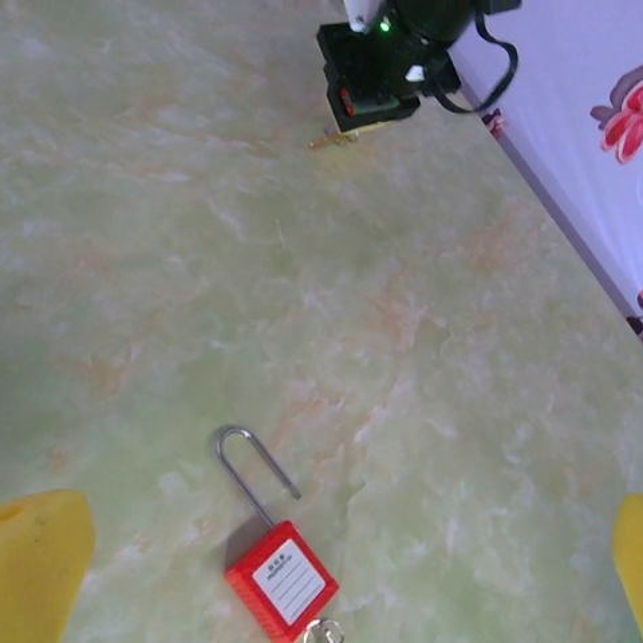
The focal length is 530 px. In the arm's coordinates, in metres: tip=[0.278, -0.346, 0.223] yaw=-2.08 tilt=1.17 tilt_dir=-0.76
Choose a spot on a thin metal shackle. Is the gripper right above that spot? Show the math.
Thin metal shackle: at (231, 429)
Spot straight below the gripper: (136, 596)
Offset right in the picture ≈ 0.032 m
Offset up in the picture ≈ 0.088 m
Picture right, in the arm's axes = (cos(yaw), sin(yaw)) = (cos(-2.08), sin(-2.08)) = (-0.487, -0.873)
Picture up, in the arm's axes = (-sin(yaw), cos(yaw)) = (0.873, -0.487)
Move = offset right * picture right + offset up * picture up = 0.032 * (-0.487, -0.873) + 0.088 * (0.873, -0.487) = (0.061, -0.071) m
Target = tip + move = (0.278, -0.346) + (0.061, -0.071) = (0.339, -0.417) m
Length of the move = sqrt(0.061^2 + (-0.071)^2) = 0.094 m
Lined up (within 0.02 m)? 0.094 >= 0.02, so no
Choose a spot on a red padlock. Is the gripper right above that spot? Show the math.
Red padlock: at (281, 579)
Spot straight below the gripper: (136, 596)
Offset right in the picture ≈ 0.064 m
Offset up in the picture ≈ 0.010 m
Picture right, in the arm's axes = (cos(yaw), sin(yaw)) = (cos(-2.08), sin(-2.08)) = (-0.487, -0.873)
Picture up, in the arm's axes = (-sin(yaw), cos(yaw)) = (0.873, -0.487)
Move = offset right * picture right + offset up * picture up = 0.064 * (-0.487, -0.873) + 0.010 * (0.873, -0.487) = (-0.022, -0.061) m
Target = tip + move = (0.278, -0.346) + (-0.022, -0.061) = (0.256, -0.407) m
Length of the move = sqrt((-0.022)^2 + (-0.061)^2) = 0.065 m
Lined up (within 0.02 m)? 0.065 >= 0.02, so no
